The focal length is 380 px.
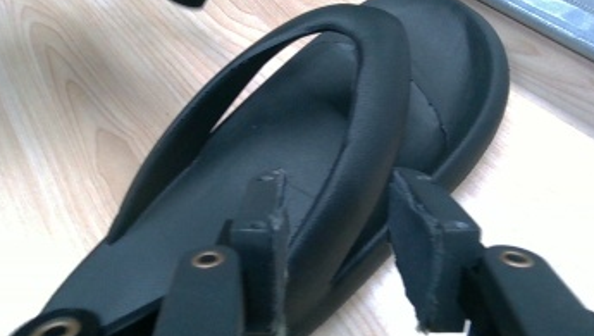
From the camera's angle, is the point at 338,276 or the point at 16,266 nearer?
the point at 338,276

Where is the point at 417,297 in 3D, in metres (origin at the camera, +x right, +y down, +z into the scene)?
(0.026, 0.028, 0.079)

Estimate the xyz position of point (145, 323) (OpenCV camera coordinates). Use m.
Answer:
(-0.026, 0.026, 0.063)

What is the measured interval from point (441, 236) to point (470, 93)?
0.14 meters

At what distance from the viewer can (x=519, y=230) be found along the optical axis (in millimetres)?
165

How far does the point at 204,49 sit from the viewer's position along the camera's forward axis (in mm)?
262

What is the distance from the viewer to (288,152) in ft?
0.57

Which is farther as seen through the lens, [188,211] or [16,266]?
[16,266]

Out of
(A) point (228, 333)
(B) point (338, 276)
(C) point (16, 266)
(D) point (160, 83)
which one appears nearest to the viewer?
(A) point (228, 333)

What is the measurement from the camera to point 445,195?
0.277 ft

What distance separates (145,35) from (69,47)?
0.06 metres

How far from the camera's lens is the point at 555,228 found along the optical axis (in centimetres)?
16.2

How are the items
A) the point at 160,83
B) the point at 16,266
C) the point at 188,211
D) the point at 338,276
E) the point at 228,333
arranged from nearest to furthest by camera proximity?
the point at 228,333 → the point at 338,276 → the point at 188,211 → the point at 16,266 → the point at 160,83

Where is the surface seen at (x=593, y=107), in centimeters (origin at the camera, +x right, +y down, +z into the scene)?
(15.1, -3.1, 18.6)

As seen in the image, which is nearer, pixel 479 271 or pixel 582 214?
pixel 479 271

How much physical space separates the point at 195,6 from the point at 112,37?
169 mm

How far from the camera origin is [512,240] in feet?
0.54

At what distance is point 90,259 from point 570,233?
0.22m

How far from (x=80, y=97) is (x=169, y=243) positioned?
0.16 m

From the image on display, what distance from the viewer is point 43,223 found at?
0.22m

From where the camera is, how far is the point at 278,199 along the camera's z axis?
8.4 cm

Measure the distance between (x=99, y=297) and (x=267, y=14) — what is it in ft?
0.67

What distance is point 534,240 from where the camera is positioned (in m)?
0.16
